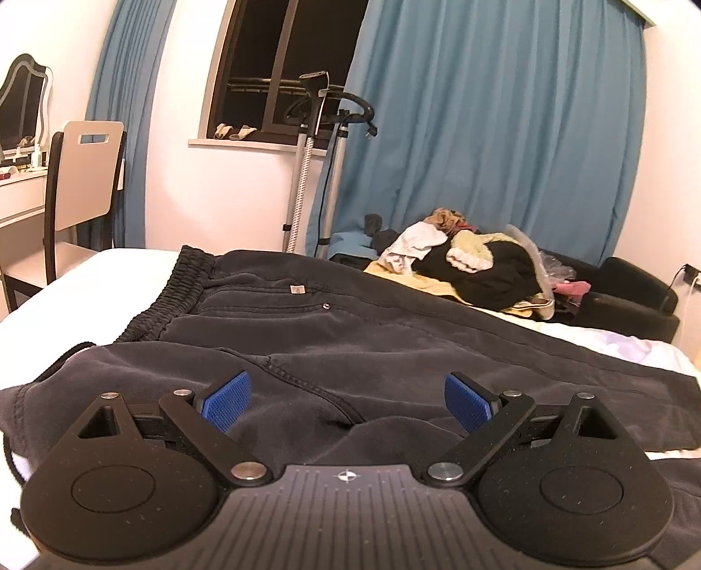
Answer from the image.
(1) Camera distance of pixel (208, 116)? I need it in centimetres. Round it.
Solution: The z-distance from the camera to pixel (208, 116) is 144 cm.
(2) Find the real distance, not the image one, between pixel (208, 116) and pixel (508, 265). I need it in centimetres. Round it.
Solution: distance from pixel (208, 116) to pixel (508, 265) is roughly 154 cm
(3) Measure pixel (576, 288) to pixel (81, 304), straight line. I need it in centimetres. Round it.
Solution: In the real scene, pixel (576, 288) and pixel (81, 304) are separated by 177 cm, point to point.
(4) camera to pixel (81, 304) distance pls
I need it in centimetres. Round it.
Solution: The camera is separated from pixel (81, 304) by 34 cm.
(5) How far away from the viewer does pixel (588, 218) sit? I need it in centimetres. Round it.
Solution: The estimated depth of pixel (588, 218) from the camera is 150 cm.
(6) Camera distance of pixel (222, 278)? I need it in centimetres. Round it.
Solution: As far as I can tell, pixel (222, 278) is 43 cm from the camera.
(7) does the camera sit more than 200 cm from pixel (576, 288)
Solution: No
